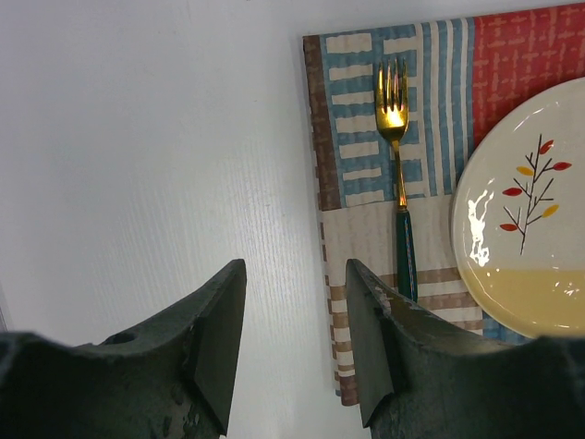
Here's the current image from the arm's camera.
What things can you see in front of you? I can see a fork, a plate with a leafy branch design, and a patterned placemat on a pale surface.
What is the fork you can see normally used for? Eating food
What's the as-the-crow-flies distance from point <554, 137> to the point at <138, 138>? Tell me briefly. ~31.6 cm
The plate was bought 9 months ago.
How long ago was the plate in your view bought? 9 months ago
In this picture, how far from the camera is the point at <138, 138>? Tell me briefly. Roughly 28.5 cm from the viewpoint.
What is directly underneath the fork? A patterned placemat
